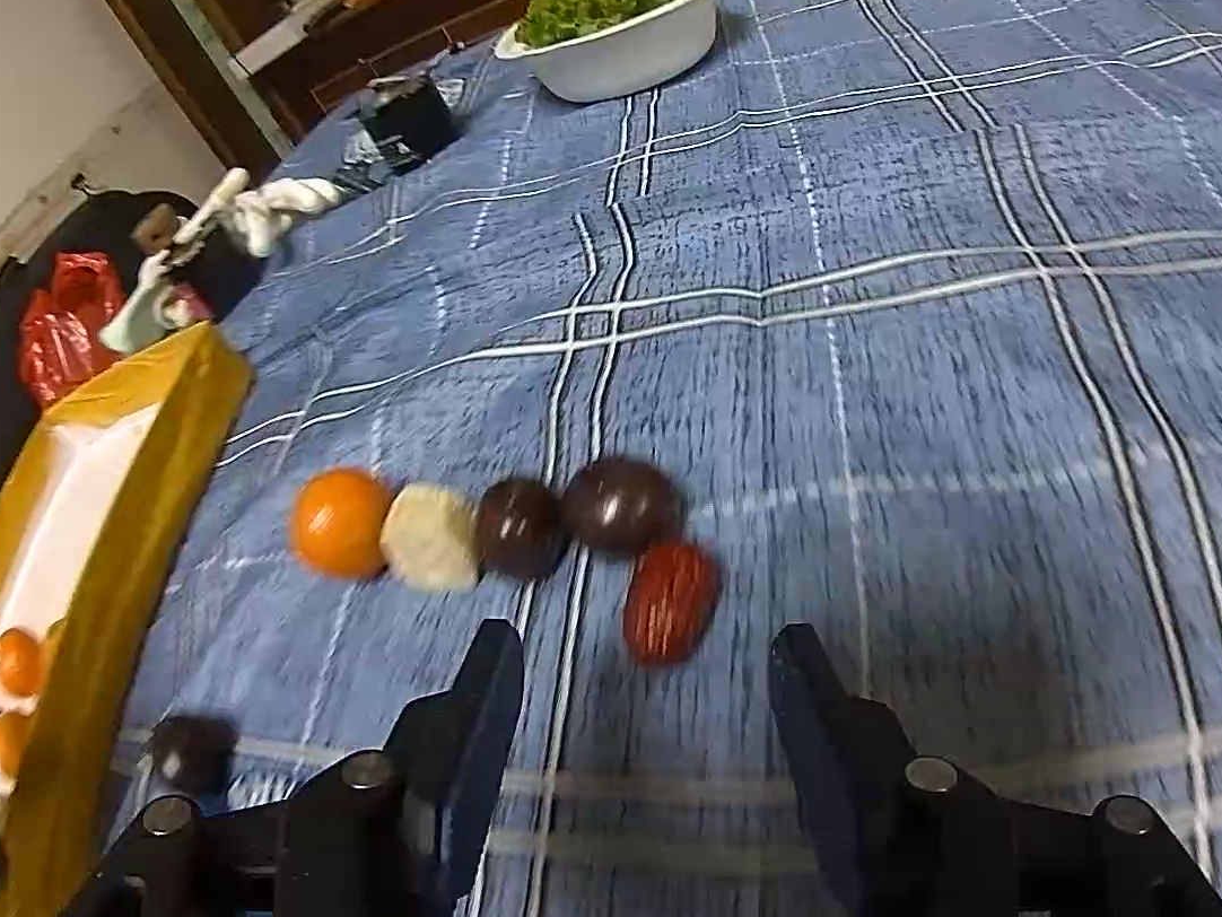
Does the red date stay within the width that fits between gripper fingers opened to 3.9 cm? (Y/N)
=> Y
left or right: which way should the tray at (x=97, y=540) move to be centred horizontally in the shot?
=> Right
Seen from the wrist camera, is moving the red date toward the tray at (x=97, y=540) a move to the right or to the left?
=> Left
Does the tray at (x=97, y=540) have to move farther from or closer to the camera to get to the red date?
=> Closer
